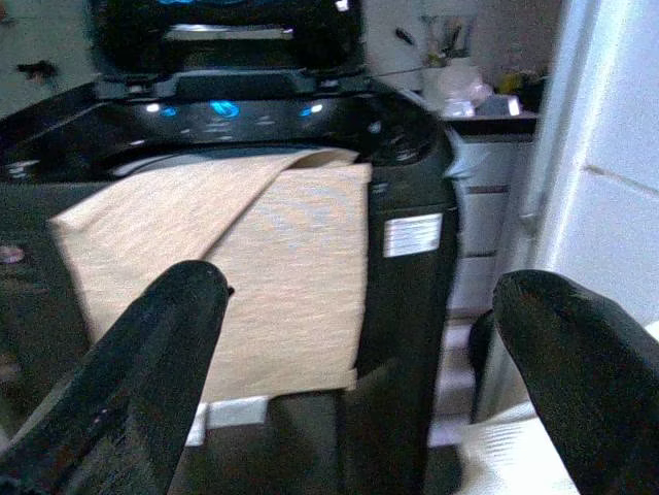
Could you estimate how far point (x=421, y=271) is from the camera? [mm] 437 millimetres
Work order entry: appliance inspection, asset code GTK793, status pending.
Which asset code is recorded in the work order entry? GTK793
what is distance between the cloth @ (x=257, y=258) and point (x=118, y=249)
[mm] 127 millimetres
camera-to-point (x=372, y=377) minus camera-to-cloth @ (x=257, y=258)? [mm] 97 millimetres
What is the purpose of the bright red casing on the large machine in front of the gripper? The casing is black, not red.
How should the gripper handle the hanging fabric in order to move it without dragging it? Grasp it gently by a free edge and lift it clear before moving it.
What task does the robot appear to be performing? Possibly handling laundry at a washing machine.
